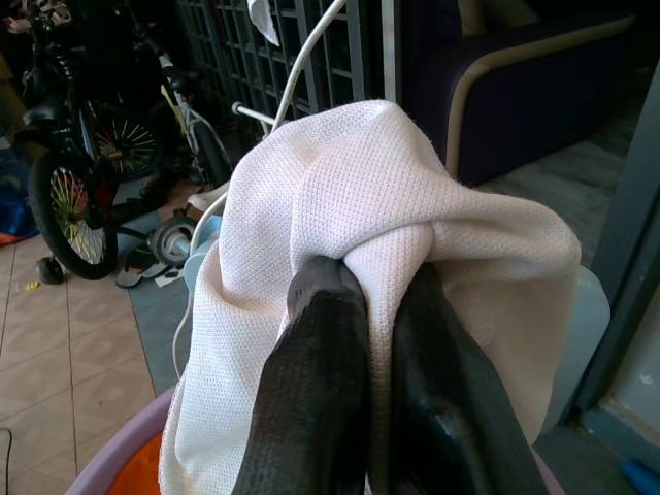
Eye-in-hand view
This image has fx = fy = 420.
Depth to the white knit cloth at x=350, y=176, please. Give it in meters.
about 0.083m
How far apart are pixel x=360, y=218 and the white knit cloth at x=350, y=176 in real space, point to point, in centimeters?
about 1.1cm
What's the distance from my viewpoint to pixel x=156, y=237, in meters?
about 1.299m
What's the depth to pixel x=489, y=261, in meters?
about 0.083m
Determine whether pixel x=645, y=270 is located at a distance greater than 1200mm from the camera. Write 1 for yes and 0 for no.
0
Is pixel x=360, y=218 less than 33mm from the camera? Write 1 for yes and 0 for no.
0
